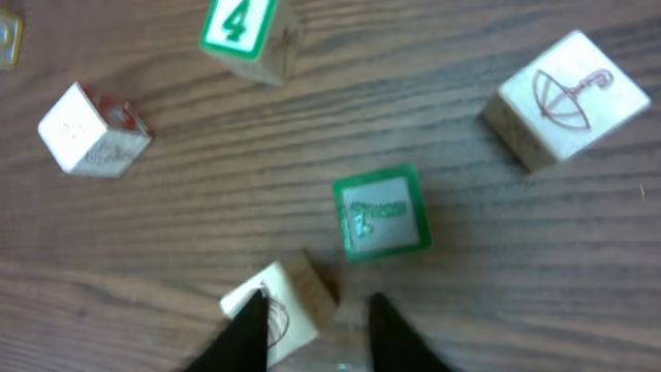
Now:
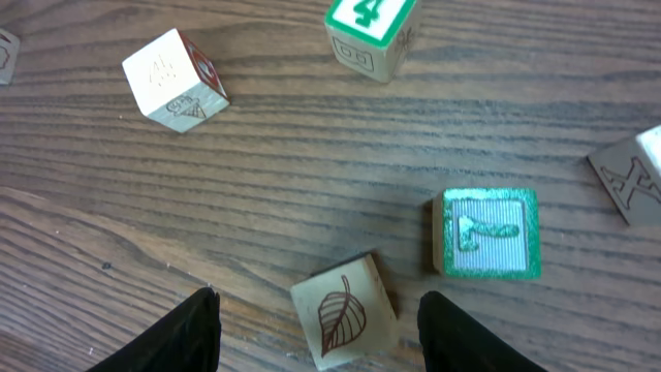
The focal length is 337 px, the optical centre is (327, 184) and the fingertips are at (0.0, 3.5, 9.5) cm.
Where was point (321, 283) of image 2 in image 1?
[244, 291]
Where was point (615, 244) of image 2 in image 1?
[520, 191]
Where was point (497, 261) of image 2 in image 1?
[392, 239]
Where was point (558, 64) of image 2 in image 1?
[439, 28]
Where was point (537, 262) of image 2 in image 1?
[427, 231]
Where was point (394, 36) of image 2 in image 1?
[263, 44]
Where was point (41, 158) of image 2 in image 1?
[4, 229]
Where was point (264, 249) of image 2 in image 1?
[212, 267]
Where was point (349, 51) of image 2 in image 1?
[235, 66]
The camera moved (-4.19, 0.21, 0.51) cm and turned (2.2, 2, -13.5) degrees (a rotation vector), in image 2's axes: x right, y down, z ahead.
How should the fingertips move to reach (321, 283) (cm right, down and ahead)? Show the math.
In image 1: (244, 291)
Lens distortion: small
Without the rotation = (244, 291) rotated by (-2.2, -2, 13.5) degrees = (206, 282)
Disparity in x = 206 - 321 = -115 px
Pixels from centre = 206 - 327 = -121 px
Depth = (focal length * move right - pixels from centre * move ahead) / disparity = (337 * (-4.19) - (-121) * 0.51) / (-115) = (-1412.03 - (-61.71)) / (-115) = -1350.32 / (-115) = 11.7 cm
Right of the camera = (x - centre x) * depth / focal length = (321 - 327) * 11.7 / 337 = -0.2 cm
Down from the camera = (y - centre y) * depth / focal length = (283 - 184) * 11.7 / 337 = 3.4 cm
Offset = (right, down, depth) - fingertips = (-0.2, 3.4, 11.7) - (0.0, 3.5, 9.5) = (-0.2, -0.1, 2.2) cm
Would the fingertips close on that exact spot? no
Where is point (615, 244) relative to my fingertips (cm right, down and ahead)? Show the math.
In image 1: (520, 191)
Lens distortion: small
Without the rotation = (520, 191) rotated by (-2.2, -2, 13.5) degrees = (497, 246)
Disparity in x = 497 - 615 = -118 px
Pixels from centre = 497 - 327 = 170 px
Depth = (focal length * move right - pixels from centre * move ahead) / disparity = (337 * (-4.19) - 170 * 0.51) / (-118) = (-1412.03 - 86.7) / (-118) = -1498.73 / (-118) = 12.7 cm
Right of the camera ~ 11.0 cm
Down from the camera ~ 2.3 cm
Offset = (right, down, depth) - fingertips = (11.0, 2.3, 12.7) - (0.0, 3.5, 9.5) = (11.0, -1.2, 3.2) cm
Would the fingertips close on that exact spot? no
